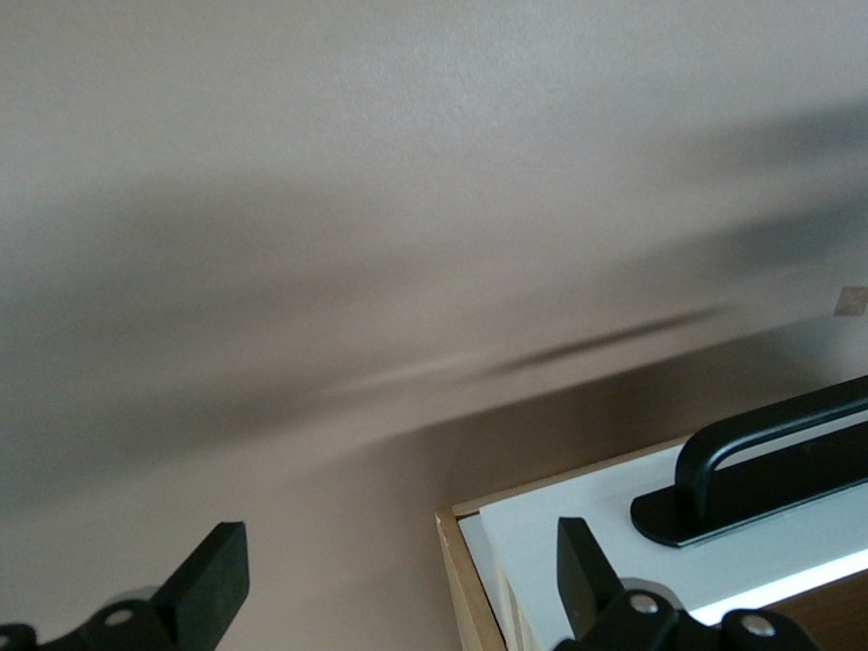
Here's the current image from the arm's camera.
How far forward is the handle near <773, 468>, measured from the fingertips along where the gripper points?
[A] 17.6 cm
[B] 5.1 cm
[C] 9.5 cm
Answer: [B] 5.1 cm
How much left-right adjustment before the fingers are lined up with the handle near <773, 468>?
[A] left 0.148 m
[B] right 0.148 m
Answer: [B] right 0.148 m
